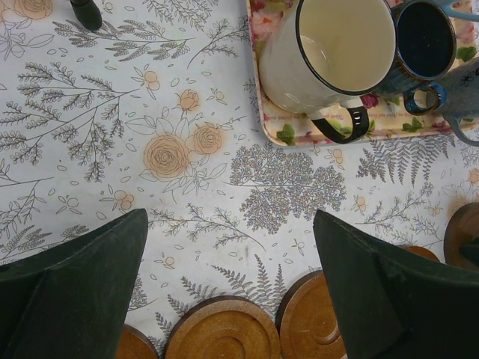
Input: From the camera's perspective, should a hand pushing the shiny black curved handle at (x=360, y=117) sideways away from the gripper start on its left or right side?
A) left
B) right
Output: A
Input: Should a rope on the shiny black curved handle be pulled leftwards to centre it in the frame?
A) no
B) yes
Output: B
